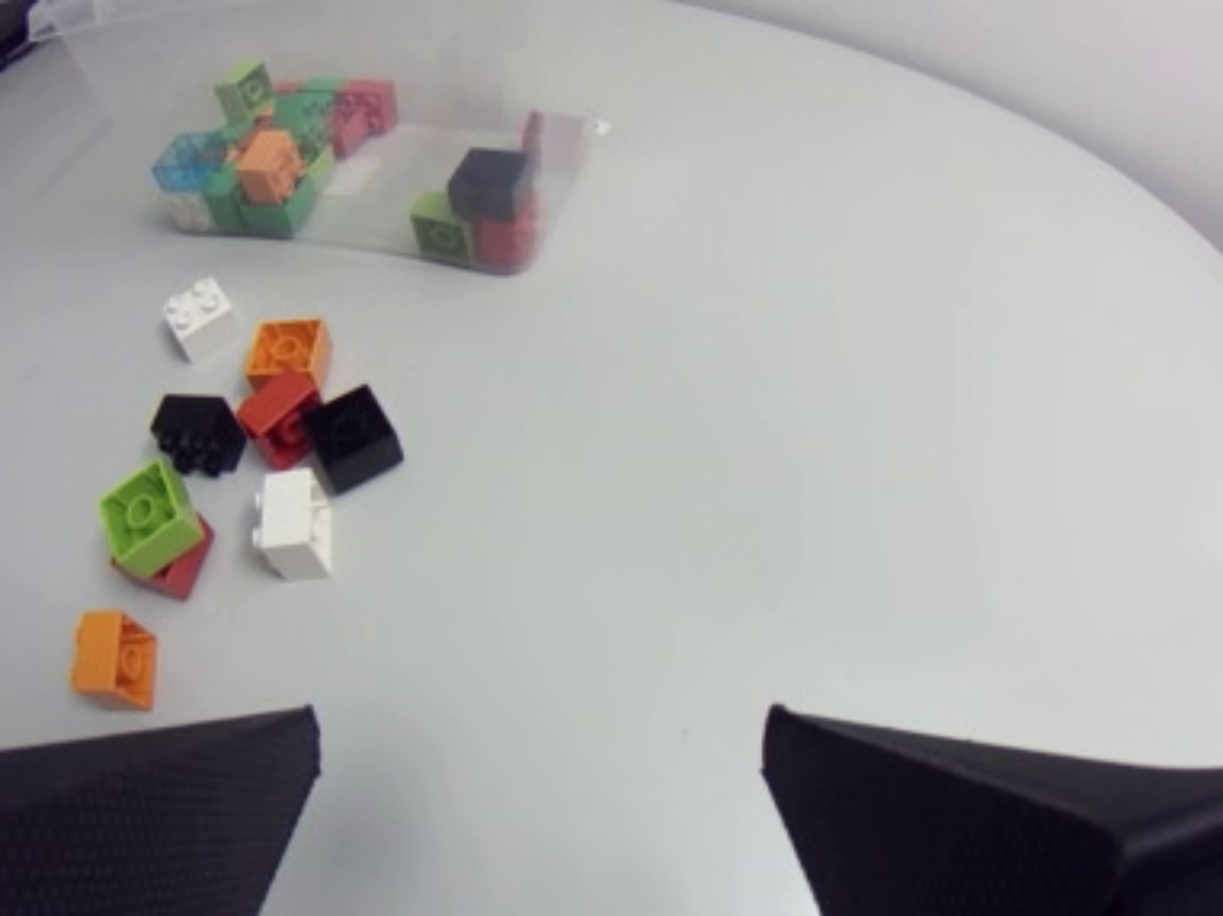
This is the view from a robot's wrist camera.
Does the dark block near [347, 427] measure less than 5cm from side to side? Answer yes or no. Yes.
what is distance of the dark block near [347, 427] to the camera
Measure in cm. 28.7cm.
